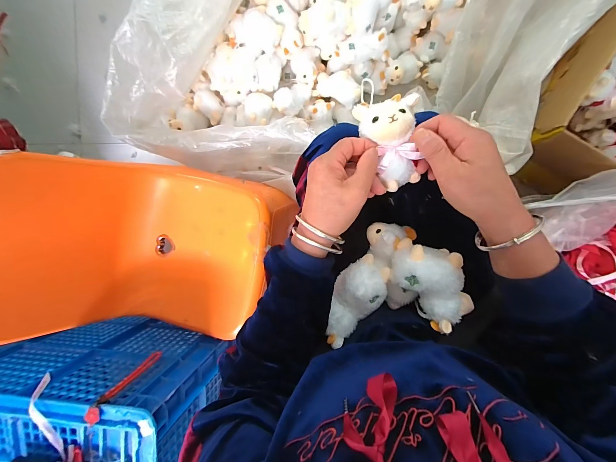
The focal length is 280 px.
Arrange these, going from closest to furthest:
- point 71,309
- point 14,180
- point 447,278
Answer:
1. point 447,278
2. point 14,180
3. point 71,309

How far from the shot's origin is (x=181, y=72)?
602mm

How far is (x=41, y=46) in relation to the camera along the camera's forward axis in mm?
959

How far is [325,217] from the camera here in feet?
0.98

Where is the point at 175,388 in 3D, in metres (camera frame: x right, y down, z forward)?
(-0.216, 0.257, 0.458)

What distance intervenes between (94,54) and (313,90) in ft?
2.44

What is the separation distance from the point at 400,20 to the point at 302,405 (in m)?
0.87

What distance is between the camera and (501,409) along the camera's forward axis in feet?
0.78

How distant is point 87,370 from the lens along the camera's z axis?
0.50 metres

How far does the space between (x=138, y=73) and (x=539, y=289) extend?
843 mm

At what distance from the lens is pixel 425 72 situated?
0.75 meters

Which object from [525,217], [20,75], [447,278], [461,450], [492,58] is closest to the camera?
[461,450]

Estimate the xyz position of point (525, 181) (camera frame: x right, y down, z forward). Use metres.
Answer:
(0.570, -0.130, 0.734)

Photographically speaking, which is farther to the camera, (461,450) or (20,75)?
(20,75)

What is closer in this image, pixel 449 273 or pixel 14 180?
pixel 449 273

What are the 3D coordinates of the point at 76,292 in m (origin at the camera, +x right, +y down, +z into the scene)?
(-0.422, 0.112, 0.511)

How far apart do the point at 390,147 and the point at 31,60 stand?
1318mm

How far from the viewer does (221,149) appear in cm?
65.2

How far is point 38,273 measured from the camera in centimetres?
46.1

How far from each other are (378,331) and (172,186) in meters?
0.48

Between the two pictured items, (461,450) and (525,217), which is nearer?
(461,450)

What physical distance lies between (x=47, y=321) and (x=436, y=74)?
0.99 meters

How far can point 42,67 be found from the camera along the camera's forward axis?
0.96m
